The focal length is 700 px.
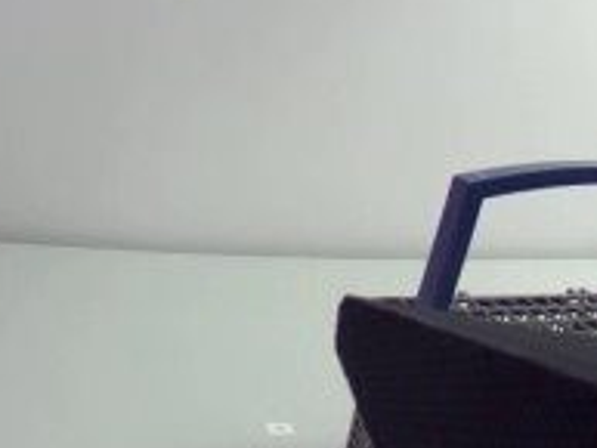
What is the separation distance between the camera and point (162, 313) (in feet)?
2.108

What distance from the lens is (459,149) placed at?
89.5 centimetres

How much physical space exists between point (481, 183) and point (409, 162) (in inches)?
22.59

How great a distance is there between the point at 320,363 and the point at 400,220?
35.5cm

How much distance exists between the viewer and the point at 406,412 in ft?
0.314

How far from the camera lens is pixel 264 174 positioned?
832 millimetres

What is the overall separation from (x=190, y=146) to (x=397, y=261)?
0.301 metres

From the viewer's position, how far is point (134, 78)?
2.471 ft

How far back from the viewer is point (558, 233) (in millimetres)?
988

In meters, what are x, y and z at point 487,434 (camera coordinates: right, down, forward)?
(0.023, 0.024, 0.077)

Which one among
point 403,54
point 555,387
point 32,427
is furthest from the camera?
point 403,54

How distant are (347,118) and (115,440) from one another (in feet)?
1.702

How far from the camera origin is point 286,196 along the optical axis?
847mm

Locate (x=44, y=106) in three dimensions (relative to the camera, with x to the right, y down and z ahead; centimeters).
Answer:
(-28.0, -13.0, 73.5)

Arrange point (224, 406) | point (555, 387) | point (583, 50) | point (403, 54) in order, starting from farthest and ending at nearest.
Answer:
point (583, 50) > point (403, 54) > point (224, 406) > point (555, 387)

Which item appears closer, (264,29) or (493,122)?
(264,29)

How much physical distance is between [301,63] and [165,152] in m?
0.190

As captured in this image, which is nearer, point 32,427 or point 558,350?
point 558,350

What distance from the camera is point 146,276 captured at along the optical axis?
72.7 cm

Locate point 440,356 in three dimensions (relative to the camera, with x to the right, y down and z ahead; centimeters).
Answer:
(1.9, 1.7, 8.8)

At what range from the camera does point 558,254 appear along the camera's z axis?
1000mm

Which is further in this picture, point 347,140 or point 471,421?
point 347,140

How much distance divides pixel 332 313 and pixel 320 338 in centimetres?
6.4
